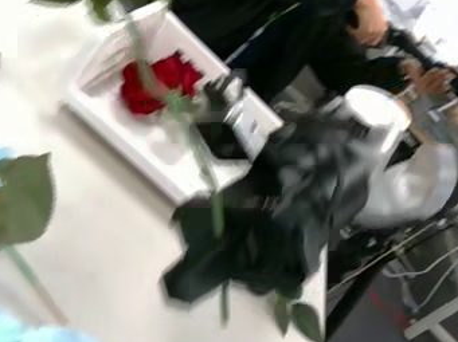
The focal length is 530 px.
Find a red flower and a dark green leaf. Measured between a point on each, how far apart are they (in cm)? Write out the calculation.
Red flower: at (176, 73), depth: about 85.3 cm
Dark green leaf: at (306, 321), depth: about 77.1 cm
Offset across the image: about 42.6 cm
Depth offset = 85.3 - 77.1 = 8.2 cm
Total distance = sqrt(offset across the image^2 + depth offset^2) = sqrt(42.6^2 + 8.2^2) = 43.4 cm
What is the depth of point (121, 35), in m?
0.738
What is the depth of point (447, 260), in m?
3.932
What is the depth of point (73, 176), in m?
0.624
